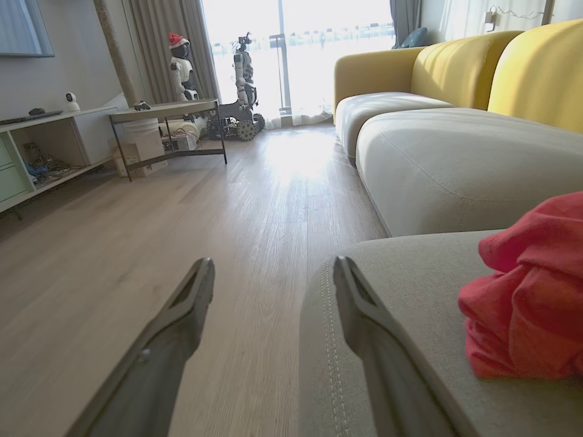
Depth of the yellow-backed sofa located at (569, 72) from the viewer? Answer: 95.2 centimeters
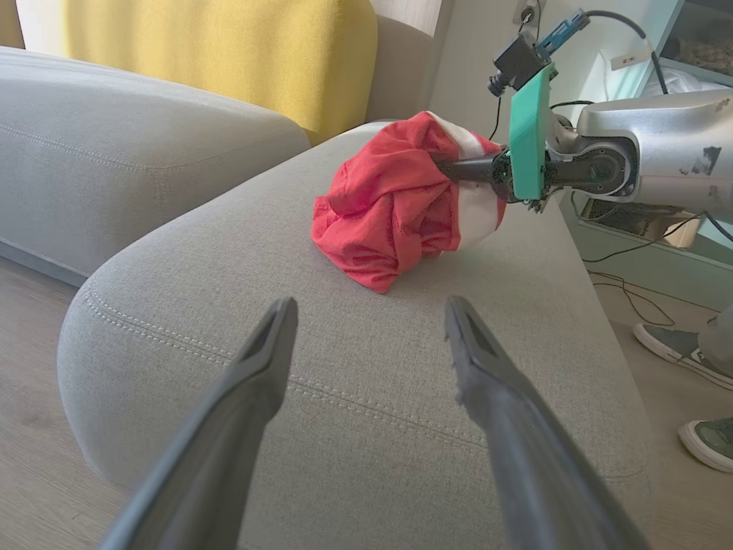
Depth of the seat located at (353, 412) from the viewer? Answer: 27.8 centimeters
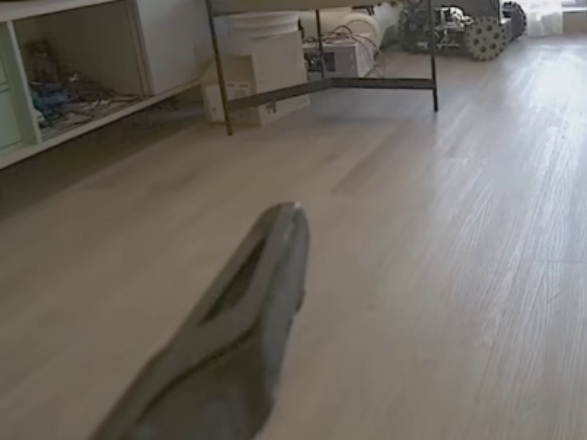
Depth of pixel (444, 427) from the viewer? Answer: 100.5 centimeters
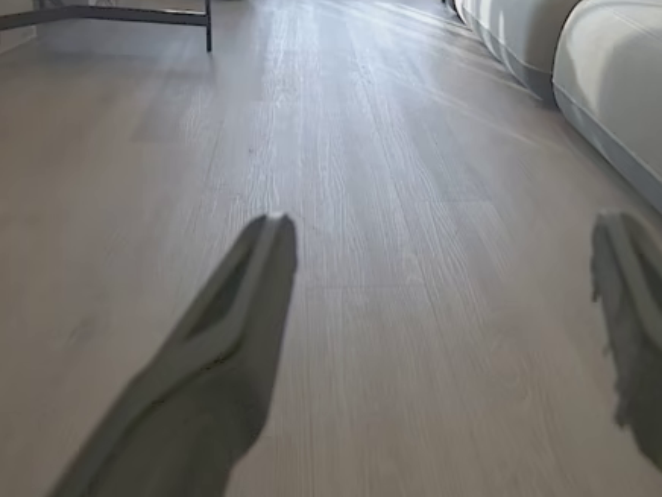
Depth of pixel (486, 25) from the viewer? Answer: 232.6 centimeters
